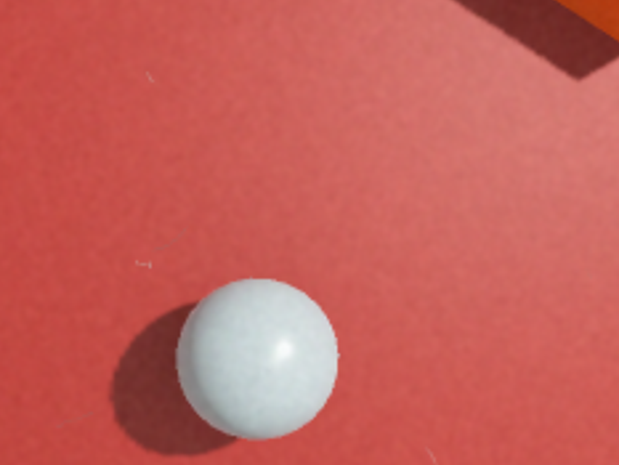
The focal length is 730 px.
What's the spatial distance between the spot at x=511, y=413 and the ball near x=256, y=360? 9.4 centimeters
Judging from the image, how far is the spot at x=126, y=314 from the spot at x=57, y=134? 5.6 centimeters
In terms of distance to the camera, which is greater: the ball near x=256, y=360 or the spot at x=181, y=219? the spot at x=181, y=219
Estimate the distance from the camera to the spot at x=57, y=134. 20.6 centimeters
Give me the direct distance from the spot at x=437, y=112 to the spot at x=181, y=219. 8.0 centimeters
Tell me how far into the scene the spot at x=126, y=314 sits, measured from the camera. 20.8 centimeters
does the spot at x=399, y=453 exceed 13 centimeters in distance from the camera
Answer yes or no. yes
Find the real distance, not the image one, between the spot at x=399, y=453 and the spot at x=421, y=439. 0.8 centimeters
